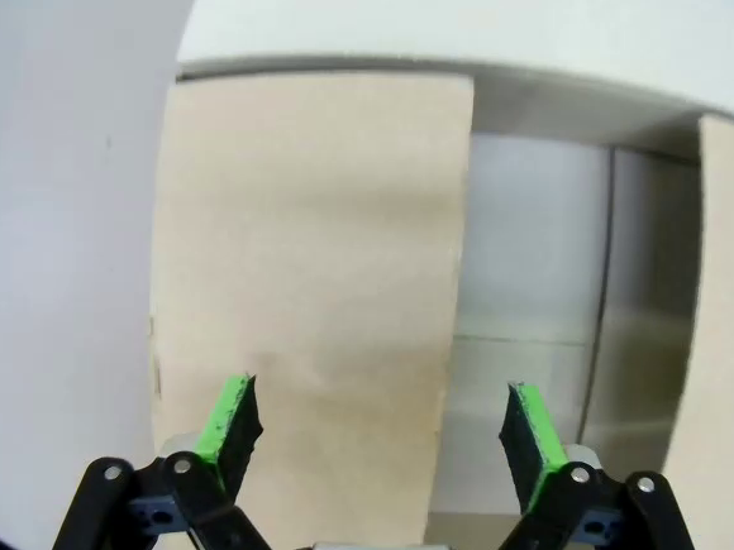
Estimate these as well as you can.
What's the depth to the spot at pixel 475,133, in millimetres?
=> The depth is 258 millimetres.
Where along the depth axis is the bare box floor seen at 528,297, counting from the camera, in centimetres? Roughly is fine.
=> It's roughly 26 centimetres from the lens.
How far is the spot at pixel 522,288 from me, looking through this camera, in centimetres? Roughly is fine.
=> About 26 centimetres from the camera.
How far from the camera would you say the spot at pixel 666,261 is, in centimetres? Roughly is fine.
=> It's roughly 25 centimetres from the lens.
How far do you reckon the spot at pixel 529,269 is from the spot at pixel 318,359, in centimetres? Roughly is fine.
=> 15 centimetres or so.
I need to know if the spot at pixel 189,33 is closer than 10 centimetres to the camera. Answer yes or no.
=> No.
